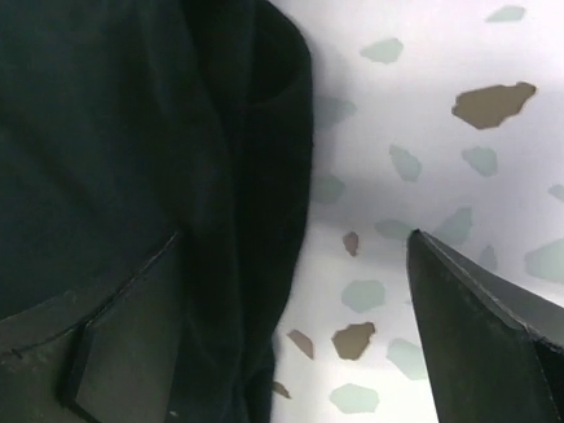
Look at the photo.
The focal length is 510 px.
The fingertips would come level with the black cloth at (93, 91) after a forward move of 3 centimetres.
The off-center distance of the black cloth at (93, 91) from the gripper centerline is 6 centimetres to the left.
